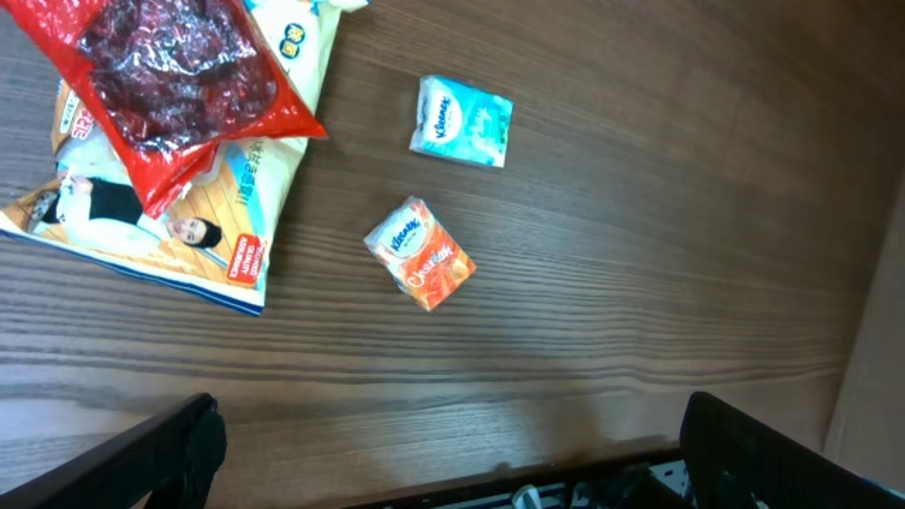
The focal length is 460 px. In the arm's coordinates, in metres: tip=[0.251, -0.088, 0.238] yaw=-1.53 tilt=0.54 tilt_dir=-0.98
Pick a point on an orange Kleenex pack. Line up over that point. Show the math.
Orange Kleenex pack: at (410, 242)
Going straight down, the gripper lands at: (284, 244)
Gap right in the picture ≈ 0.082 m
Gap up in the picture ≈ 0.001 m
Picture right, in the arm's axes = (cos(yaw), sin(yaw)) = (cos(-1.53), sin(-1.53)) = (0.041, -0.999)
Picture up, in the arm's axes = (-sin(yaw), cos(yaw)) = (0.999, 0.041)
Move = gap right · picture right + gap up · picture up = 0.082 · (0.041, -0.999) + 0.001 · (0.999, 0.041) = (0.004, -0.082) m
Target = tip + move = (0.251, -0.088) + (0.004, -0.082) = (0.255, -0.170) m
Length of the move = √(0.004² + (-0.082)²) = 0.082 m
Lined up to begin with (within 0.02 m)? 0.082 ≥ 0.02, so no
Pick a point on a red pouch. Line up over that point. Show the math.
Red pouch: at (167, 65)
Going straight down, the gripper lands at: (284, 244)
Gap right in the picture ≈ -0.057 m
Gap up in the picture ≈ 0.100 m
Picture right, in the arm's axes = (cos(yaw), sin(yaw)) = (cos(-1.53), sin(-1.53)) = (0.041, -0.999)
Picture up, in the arm's axes = (-sin(yaw), cos(yaw)) = (0.999, 0.041)
Move = gap right · picture right + gap up · picture up = -0.057 · (0.041, -0.999) + 0.100 · (0.999, 0.041) = (0.098, 0.061) m
Target = tip + move = (0.251, -0.088) + (0.098, 0.061) = (0.349, -0.027) m
Length of the move = √(0.098² + 0.061²) = 0.115 m
Lined up to begin with (within 0.02 m)? 0.115 ≥ 0.02, so no
